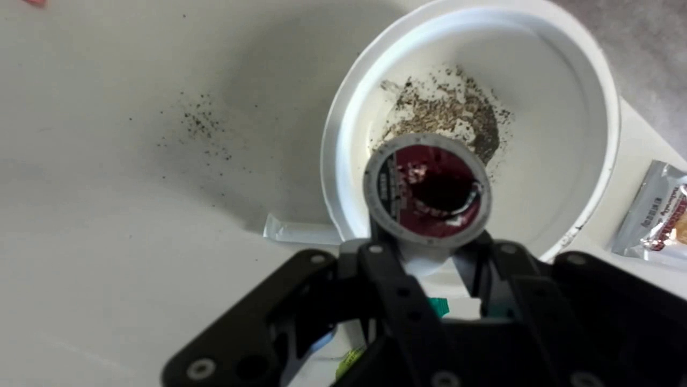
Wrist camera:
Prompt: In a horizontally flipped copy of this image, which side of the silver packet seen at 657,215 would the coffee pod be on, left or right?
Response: Right

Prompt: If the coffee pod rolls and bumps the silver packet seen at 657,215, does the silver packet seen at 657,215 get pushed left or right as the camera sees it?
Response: Right

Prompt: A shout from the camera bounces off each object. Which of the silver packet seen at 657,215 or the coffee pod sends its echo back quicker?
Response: The coffee pod

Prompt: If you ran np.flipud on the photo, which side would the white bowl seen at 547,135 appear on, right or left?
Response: Right

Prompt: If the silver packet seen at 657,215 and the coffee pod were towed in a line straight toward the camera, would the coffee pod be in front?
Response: Yes

